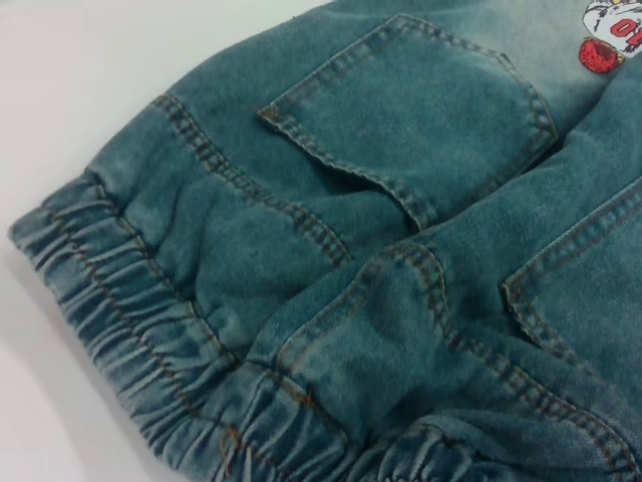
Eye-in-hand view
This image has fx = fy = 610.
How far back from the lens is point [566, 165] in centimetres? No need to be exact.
I'd estimate 29 centimeters.

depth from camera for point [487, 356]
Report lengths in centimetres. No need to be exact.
Approximately 24 centimeters.

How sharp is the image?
Somewhat soft and slightly blurry.

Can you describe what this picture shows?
It shows a blue denim garment with a gathered elastic waistband, stitched pockets and part of a colorful print, lying on a white surface.

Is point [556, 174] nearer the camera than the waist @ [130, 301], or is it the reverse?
The waist @ [130, 301], it seems.

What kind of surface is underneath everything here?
It is a plain, smooth white surface.

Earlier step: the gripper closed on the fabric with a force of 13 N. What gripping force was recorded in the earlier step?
13 N

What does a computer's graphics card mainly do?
It processes and produces the images shown on the screen.

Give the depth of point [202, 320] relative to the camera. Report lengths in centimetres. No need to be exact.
25 centimeters, roughly.

